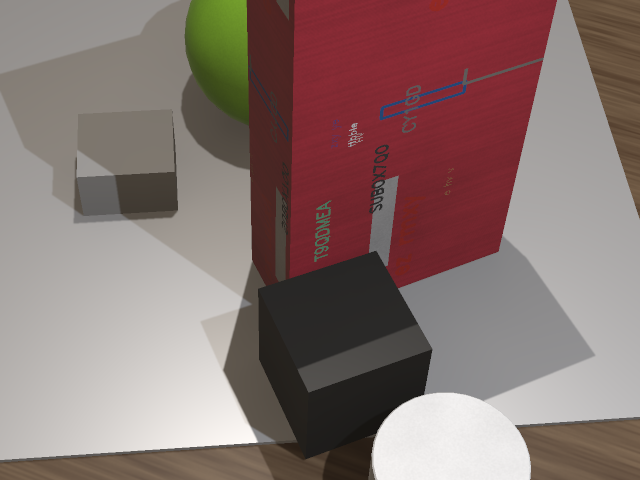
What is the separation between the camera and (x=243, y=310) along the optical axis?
45.2cm

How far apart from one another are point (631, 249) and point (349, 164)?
142mm

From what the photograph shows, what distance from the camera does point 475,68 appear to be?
1.252 feet

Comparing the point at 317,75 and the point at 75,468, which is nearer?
the point at 317,75

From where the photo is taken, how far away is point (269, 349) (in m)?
0.42

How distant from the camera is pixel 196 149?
50.0 cm

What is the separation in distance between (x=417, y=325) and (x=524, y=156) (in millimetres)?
132

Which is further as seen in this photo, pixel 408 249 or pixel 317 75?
pixel 408 249

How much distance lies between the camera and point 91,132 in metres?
0.47

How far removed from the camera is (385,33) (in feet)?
1.15

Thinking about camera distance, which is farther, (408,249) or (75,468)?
(408,249)

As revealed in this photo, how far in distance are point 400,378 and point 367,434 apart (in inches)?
1.23

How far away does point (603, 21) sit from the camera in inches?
21.98

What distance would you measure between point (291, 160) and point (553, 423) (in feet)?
0.44

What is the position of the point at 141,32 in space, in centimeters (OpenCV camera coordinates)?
(-7.8, -9.1, 54.2)

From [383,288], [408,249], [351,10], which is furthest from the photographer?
[408,249]

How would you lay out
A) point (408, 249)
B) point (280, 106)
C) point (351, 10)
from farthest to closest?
point (408, 249), point (280, 106), point (351, 10)

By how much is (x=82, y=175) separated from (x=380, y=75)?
145mm

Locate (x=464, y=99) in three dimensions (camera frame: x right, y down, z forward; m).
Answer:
(0.046, -0.044, 0.391)

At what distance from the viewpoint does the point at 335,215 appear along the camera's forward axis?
0.41 meters

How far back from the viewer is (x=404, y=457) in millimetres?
382

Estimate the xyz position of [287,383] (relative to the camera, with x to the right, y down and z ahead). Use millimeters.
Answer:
(-11, 47, 406)

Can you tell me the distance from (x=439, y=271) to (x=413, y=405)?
8.2 cm
